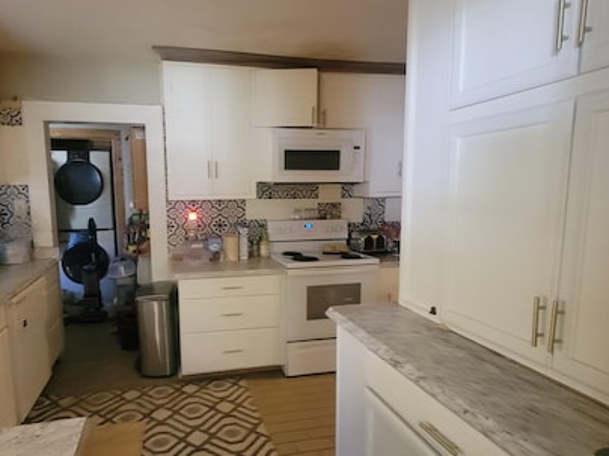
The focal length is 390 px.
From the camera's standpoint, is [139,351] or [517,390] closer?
[517,390]

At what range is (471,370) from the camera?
3.86 feet

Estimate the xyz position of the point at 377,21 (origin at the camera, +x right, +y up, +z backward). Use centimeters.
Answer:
(43, 129, -258)

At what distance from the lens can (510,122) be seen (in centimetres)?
121

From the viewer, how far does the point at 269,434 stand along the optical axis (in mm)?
2290

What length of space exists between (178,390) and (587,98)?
9.07 ft

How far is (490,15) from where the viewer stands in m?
1.26

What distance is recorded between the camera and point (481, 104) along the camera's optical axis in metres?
1.32

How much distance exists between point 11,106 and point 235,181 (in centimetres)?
182

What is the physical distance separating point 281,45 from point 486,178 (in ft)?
6.96

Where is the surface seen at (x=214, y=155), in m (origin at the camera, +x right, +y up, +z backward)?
(-0.74, 0.57, -3.08)

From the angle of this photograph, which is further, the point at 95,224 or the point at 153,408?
the point at 95,224

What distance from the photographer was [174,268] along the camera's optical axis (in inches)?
114

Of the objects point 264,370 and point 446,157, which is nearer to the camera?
point 446,157

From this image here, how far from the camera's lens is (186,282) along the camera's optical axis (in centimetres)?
274

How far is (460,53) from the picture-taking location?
1.39 m

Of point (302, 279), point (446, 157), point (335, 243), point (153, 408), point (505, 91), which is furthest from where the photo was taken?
point (335, 243)

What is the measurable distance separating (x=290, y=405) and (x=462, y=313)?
165 centimetres

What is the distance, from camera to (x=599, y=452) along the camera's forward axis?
778 millimetres

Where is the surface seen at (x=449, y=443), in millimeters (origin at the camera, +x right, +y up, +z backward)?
(377, -577, -1087)

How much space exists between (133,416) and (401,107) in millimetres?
3105

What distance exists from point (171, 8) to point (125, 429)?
2509 mm

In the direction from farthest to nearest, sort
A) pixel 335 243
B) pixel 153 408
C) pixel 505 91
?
1. pixel 335 243
2. pixel 153 408
3. pixel 505 91
